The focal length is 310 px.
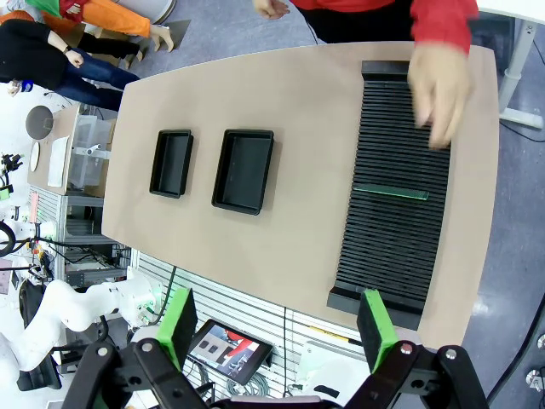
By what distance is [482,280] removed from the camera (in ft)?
3.713

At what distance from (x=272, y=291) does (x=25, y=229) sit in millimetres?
1824

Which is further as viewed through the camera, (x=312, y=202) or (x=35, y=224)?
(x=35, y=224)

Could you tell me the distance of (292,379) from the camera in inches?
30.60

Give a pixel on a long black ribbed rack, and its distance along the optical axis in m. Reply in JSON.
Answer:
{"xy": [400, 248], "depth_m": 0.512}

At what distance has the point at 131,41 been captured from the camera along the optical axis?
2512 millimetres

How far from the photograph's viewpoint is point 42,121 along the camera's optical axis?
1688 millimetres

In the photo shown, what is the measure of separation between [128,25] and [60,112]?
2.811ft

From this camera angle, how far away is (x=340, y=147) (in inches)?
23.63

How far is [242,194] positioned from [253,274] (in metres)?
0.190

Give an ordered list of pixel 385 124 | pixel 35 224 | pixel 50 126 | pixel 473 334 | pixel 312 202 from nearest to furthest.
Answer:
pixel 385 124
pixel 312 202
pixel 473 334
pixel 35 224
pixel 50 126

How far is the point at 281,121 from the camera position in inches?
26.40

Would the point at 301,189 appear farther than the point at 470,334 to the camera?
No

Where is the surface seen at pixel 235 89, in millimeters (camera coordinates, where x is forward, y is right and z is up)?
(743, -96, 319)

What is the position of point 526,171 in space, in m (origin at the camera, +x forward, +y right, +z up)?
(1.029, 1.157, 0.188)

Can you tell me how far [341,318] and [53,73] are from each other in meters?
2.135

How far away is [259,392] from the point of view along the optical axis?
0.823m

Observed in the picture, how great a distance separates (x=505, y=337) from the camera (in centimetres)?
104.5
